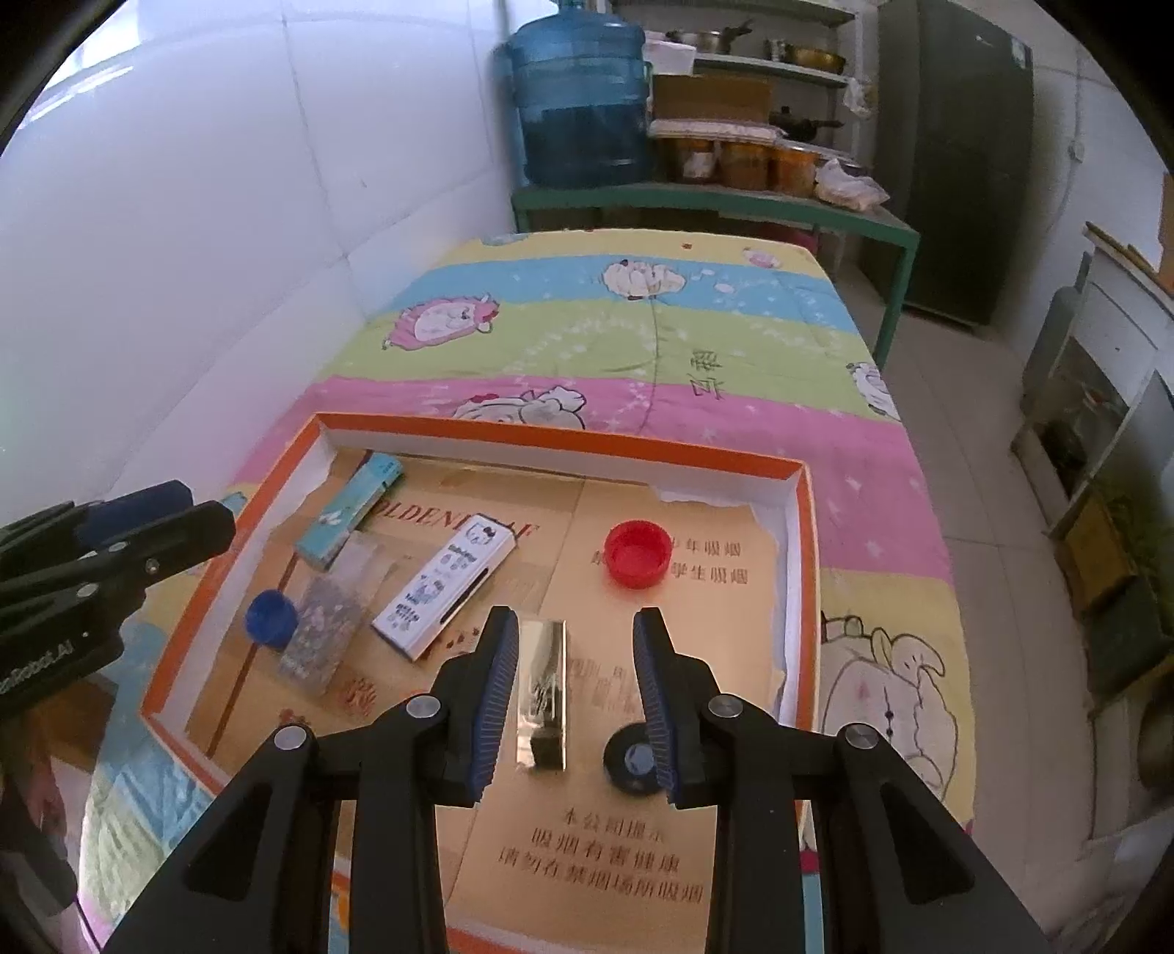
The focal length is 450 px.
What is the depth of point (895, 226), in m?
0.59
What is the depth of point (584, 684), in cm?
17.4
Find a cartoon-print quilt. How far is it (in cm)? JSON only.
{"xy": [674, 336], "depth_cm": 34.0}
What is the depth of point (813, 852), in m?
0.12
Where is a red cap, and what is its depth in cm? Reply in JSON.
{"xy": [637, 548], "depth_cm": 21.0}
